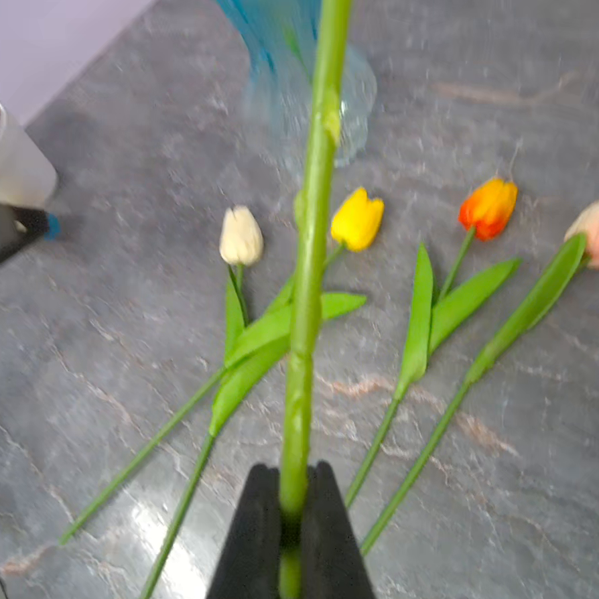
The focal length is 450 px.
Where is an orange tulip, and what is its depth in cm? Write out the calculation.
Location: (488, 208)
Endpoints: (472, 230), (510, 181)
Size in the image = √((510 − 472)² + (230 − 181)²) = 62 px
Physical size ≈ 4.4 cm
Distance = focal length × physical size ÷ size in the image = 450 × 4.4 ÷ 62 = 31.9 cm
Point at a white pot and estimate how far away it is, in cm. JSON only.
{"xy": [9, 174], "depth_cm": 43.3}
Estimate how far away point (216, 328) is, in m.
0.37
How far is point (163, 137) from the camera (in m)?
0.48
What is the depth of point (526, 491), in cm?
26.9
